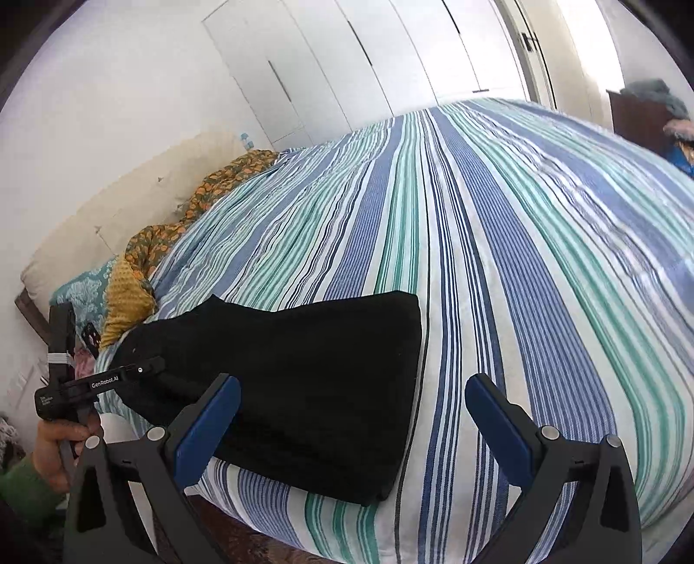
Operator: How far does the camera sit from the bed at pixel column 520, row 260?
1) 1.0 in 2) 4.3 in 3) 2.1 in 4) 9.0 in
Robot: 4
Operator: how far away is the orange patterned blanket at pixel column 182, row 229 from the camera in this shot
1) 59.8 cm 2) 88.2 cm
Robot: 2
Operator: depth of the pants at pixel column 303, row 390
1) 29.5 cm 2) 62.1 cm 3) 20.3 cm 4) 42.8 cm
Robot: 3
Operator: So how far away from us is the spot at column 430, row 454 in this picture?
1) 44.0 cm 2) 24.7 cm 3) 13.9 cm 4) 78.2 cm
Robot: 3
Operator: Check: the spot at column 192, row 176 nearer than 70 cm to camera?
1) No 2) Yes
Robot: 1
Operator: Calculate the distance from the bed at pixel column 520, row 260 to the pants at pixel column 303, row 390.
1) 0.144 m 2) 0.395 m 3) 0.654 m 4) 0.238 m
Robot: 4
